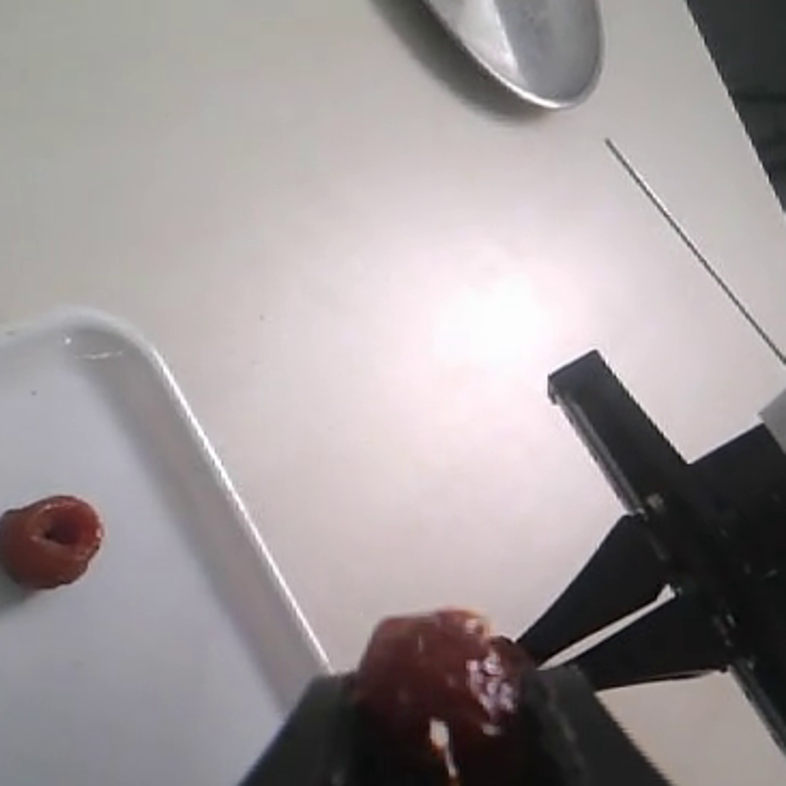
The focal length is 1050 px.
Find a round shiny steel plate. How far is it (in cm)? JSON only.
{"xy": [522, 39], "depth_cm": 61.1}
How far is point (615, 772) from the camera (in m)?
0.091
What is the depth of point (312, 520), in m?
0.396
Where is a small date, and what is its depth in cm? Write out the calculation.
Pixel: (52, 540)
Edges: (36, 501), (64, 584)
Apparent size = sqrt((64 - 36)^2 + (584 - 501)^2) = 88 px
Physical size ≈ 2.5 cm
Depth = focal length * physical size / apparent size = 1050 * 2.5 / 88 = 29.8 cm
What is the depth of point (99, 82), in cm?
37.7
